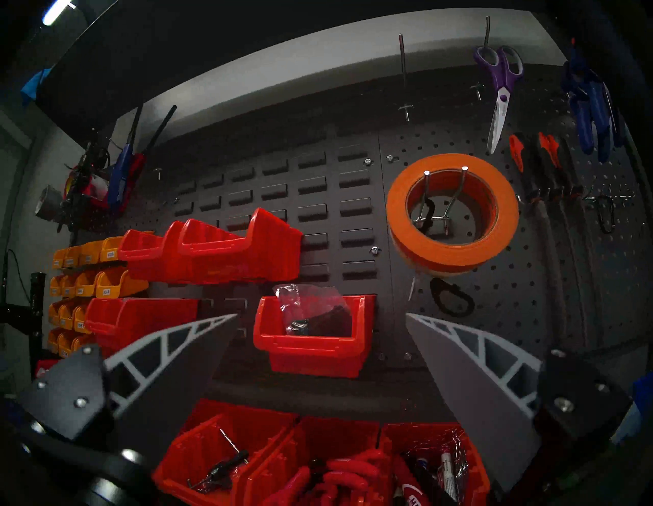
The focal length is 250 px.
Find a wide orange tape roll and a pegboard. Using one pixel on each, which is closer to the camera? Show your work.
Wide orange tape roll: at (486, 185), depth ≈ 21.2 cm
Pegboard: at (318, 183), depth ≈ 42.1 cm
Compare the depths: 21.2 < 42.1
Closer to the camera: wide orange tape roll
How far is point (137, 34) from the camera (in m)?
0.42
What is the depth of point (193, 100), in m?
0.76
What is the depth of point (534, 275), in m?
0.30
